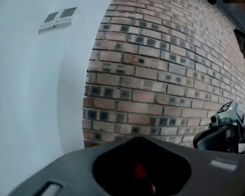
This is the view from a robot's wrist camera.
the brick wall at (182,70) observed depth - 36.7 centimeters
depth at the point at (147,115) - 39.9 centimeters
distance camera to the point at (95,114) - 41.7 centimeters
